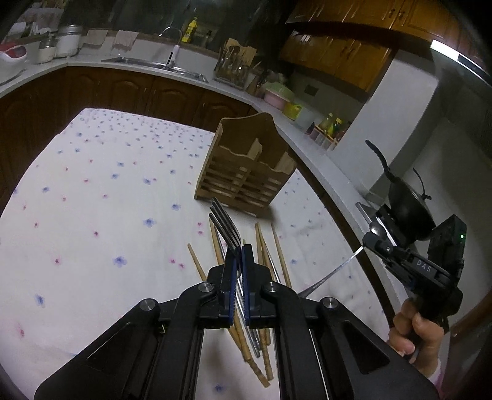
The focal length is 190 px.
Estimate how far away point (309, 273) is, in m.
0.33
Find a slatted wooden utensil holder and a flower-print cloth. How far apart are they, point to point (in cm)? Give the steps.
Slatted wooden utensil holder: pixel (246, 167), depth ≈ 30.8 cm
Flower-print cloth: pixel (98, 224), depth ≈ 21.4 cm
Difference across the image ≈ 22.9 cm
Depth difference = 30.8 - 21.4 = 9.4 cm
Straight-line distance = √(difference across the image² + depth difference²) = √(22.9² + 9.4²) = 24.8 cm
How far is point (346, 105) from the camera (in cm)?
111.2
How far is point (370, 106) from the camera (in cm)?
72.6
